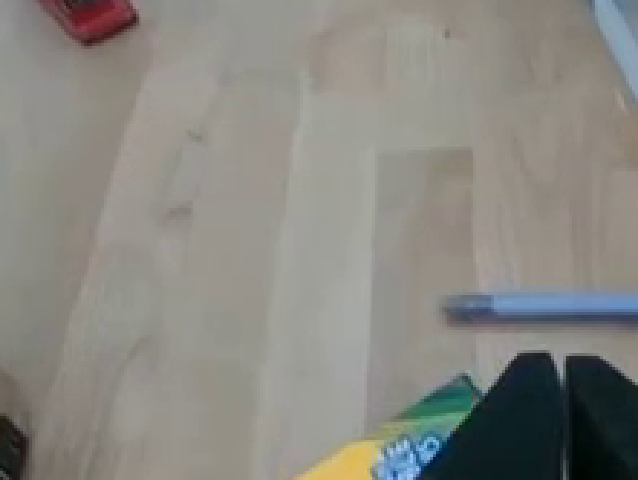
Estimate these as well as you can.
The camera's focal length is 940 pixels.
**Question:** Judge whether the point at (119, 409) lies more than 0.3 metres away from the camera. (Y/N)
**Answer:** Y

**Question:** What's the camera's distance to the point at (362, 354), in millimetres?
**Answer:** 412 millimetres

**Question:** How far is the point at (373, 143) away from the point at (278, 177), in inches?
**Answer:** 2.0 inches

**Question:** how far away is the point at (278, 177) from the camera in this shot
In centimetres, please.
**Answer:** 48.7 centimetres

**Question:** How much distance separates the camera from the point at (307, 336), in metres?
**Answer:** 0.423 metres

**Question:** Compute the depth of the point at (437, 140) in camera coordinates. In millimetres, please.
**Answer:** 482 millimetres

